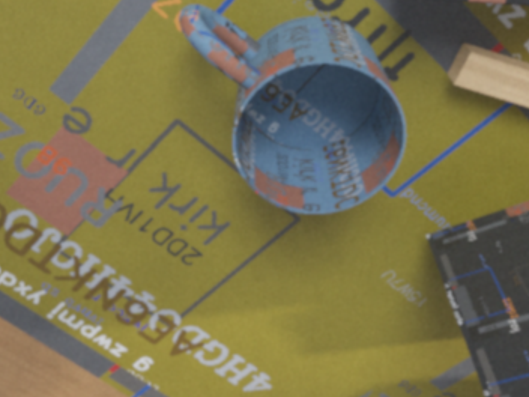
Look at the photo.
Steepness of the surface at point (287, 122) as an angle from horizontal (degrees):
0
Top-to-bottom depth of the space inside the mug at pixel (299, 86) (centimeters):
6.1
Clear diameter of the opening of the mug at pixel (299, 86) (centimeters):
7.3
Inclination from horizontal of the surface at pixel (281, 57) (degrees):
89
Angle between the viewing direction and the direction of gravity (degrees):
33
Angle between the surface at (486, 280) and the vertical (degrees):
0
